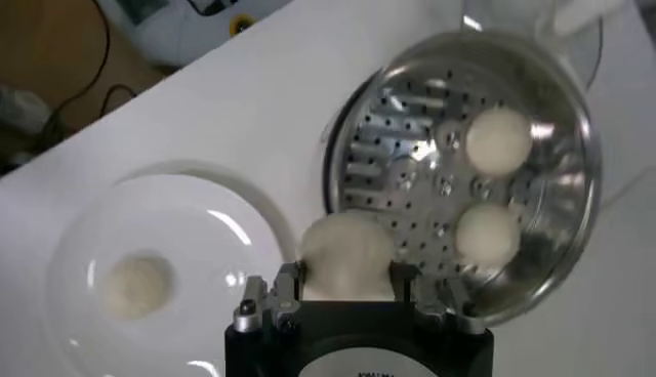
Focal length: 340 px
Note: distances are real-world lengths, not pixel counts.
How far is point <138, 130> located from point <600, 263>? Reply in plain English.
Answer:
distance from point <138, 130> to point <600, 263> is roughly 82.5 cm
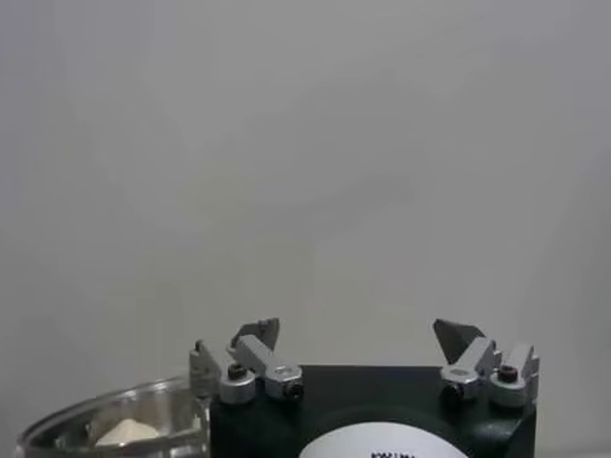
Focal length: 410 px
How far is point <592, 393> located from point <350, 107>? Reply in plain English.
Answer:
distance from point <592, 393> to point <350, 107> is roughly 57.3 cm
